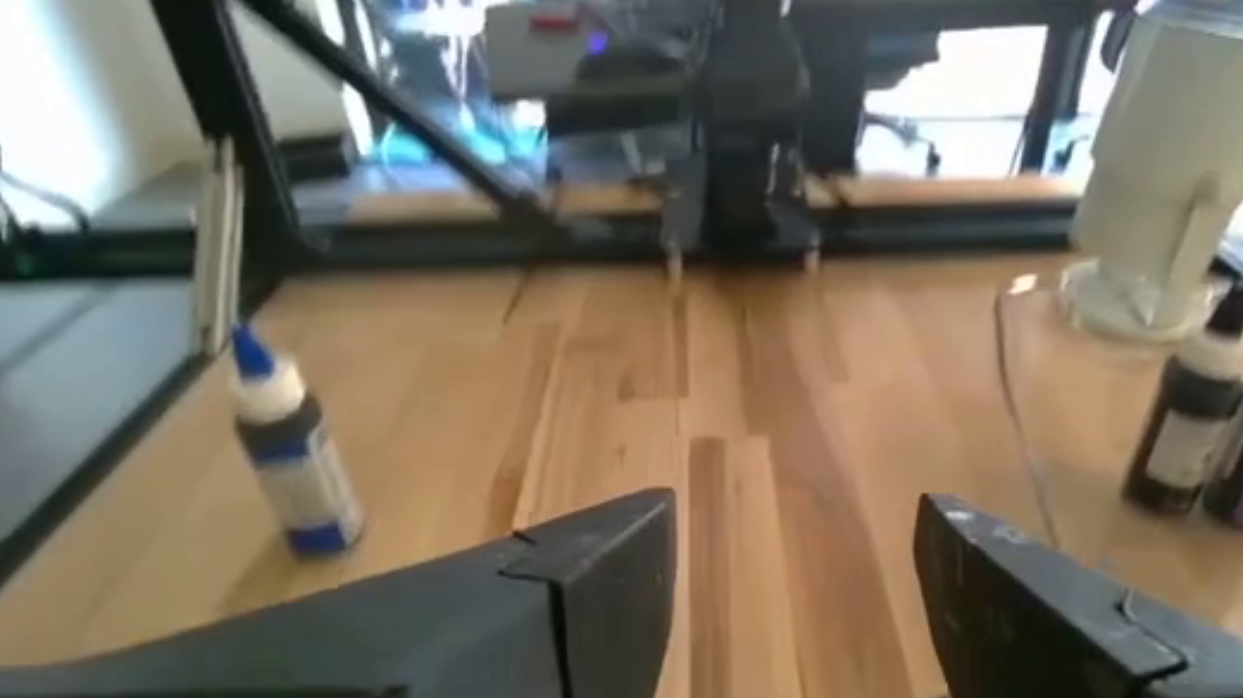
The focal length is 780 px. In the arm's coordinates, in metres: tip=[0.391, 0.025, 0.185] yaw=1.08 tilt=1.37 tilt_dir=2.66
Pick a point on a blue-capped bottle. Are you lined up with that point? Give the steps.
Blue-capped bottle: pixel (282, 434)
Going straight down, the gripper lands: below the image
Gap right in the image ≈ -0.206 m
Gap up in the image ≈ 0.182 m
Image right, in the arm's axes = (cos(yaw), sin(yaw)) = (cos(1.08), sin(1.08)) = (0.471, 0.882)
Image up, in the arm's axes = (-sin(yaw), cos(yaw)) = (-0.882, 0.471)
Move = gap right × image right + gap up × image up = -0.206 × (0.471, 0.882) + 0.182 × (-0.882, 0.471) = (-0.258, -0.096) m
Goal = tip + move = (0.391, 0.025) + (-0.258, -0.096) = (0.133, -0.071) m
Length of the move = √((-0.258)² + (-0.096)²) = 0.275 m
Lined up (within 0.02 m)? 0.275 ≥ 0.02, so no
